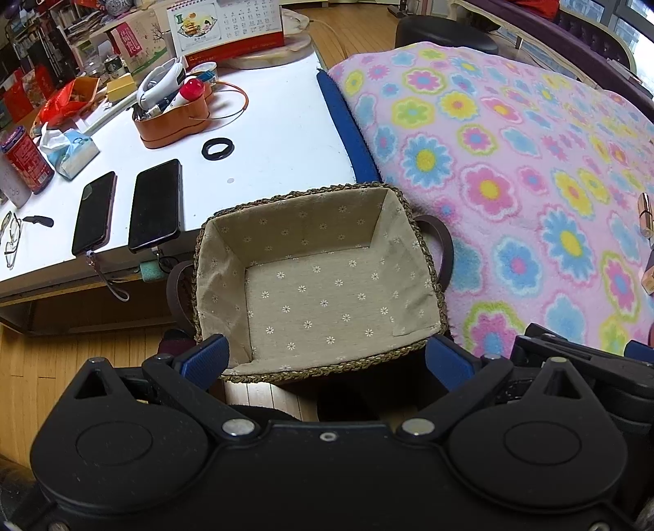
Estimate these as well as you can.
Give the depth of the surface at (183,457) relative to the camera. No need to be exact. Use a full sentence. Along the camera's viewing axis, the surface at (183,457) is 0.05 m out.
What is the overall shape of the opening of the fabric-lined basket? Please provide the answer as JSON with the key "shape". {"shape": "rectangular"}
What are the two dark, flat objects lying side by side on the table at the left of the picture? Two smartphones
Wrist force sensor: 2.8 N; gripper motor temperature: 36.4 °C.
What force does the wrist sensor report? The wrist force sensor reports 2.8 N.
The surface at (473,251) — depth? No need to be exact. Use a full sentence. Looking through the camera, the surface at (473,251) is about 0.26 m away.
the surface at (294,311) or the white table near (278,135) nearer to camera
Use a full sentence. Between the white table near (278,135) and the surface at (294,311), the nearer to the camera turns out to be the surface at (294,311).
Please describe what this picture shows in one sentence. A black robotic gripper is positioned at a fabric-lined basket with dark handles, between a cluttered white table holding two smartphones and a surface covered with pink floral fabric.
